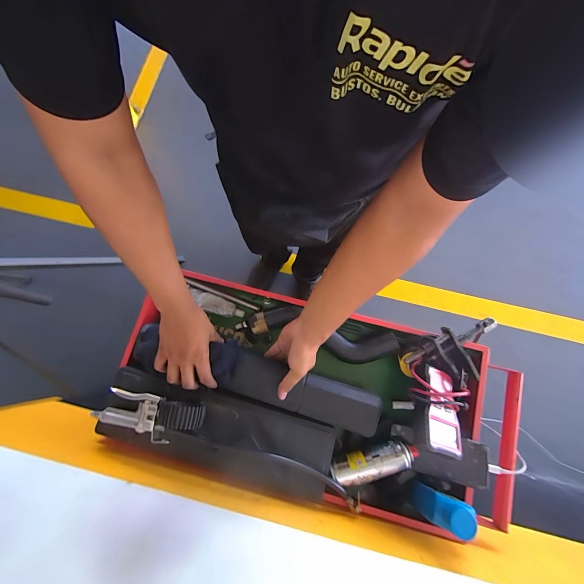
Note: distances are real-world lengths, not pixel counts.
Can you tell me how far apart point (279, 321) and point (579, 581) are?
131.6cm

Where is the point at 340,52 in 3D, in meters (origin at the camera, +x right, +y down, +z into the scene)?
(0.031, -0.151, 0.181)

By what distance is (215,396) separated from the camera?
526 mm

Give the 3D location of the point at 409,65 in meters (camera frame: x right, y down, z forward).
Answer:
(0.072, -0.138, 0.175)

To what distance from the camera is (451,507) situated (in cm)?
43.3

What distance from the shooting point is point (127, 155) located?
32.4 cm

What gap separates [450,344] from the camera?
0.549 metres

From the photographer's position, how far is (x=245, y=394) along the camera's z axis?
1.740 feet

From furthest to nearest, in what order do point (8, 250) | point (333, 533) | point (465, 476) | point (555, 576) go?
point (555, 576) → point (8, 250) → point (465, 476) → point (333, 533)

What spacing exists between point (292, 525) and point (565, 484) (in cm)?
121.7

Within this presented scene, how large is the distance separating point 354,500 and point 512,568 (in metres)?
1.089

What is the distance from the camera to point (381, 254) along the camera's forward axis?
357 millimetres

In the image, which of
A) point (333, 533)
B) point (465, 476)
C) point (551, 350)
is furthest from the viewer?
point (551, 350)

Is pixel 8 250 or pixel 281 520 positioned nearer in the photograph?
pixel 281 520

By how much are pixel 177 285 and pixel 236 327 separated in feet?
0.662

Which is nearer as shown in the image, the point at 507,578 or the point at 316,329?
the point at 316,329

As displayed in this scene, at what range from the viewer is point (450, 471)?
0.523 m

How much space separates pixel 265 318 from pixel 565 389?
157.2 centimetres

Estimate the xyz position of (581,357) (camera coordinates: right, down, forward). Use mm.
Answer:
(1376, 314, 1360)

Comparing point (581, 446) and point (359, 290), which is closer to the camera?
point (359, 290)

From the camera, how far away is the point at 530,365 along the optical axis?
1.457 m

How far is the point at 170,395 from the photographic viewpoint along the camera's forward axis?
0.514 m

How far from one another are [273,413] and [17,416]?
2.199ft
